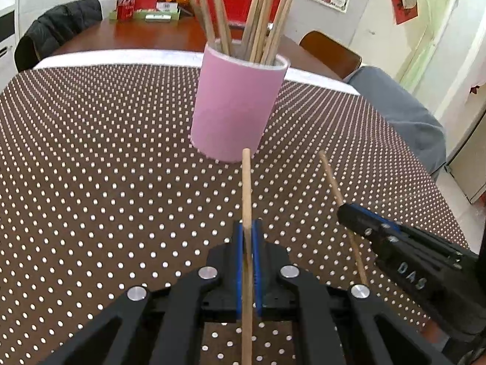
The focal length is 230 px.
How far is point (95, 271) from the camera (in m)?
0.13
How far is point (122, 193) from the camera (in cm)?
18.1
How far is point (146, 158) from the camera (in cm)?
21.4
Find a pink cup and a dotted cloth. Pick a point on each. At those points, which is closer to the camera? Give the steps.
Pink cup: pixel (237, 93), depth: about 19.0 cm
Dotted cloth: pixel (80, 191), depth: about 16.5 cm
Compare the depths: 16.5 < 19.0
Answer: dotted cloth
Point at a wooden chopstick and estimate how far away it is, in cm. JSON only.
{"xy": [247, 185], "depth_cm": 14.6}
